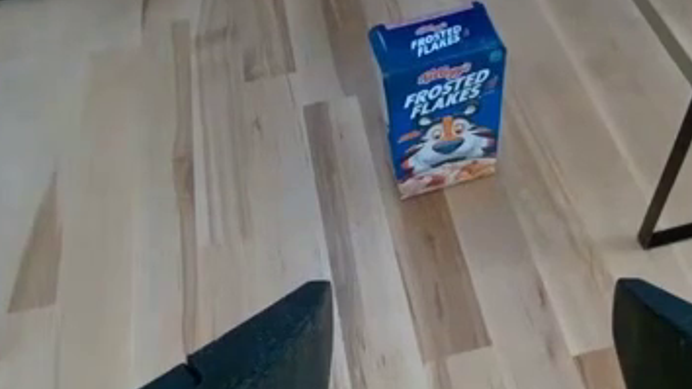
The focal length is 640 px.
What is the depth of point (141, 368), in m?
0.389
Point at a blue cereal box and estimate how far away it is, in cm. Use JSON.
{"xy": [436, 51], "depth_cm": 35.9}
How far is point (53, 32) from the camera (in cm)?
57.6
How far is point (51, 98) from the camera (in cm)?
52.7
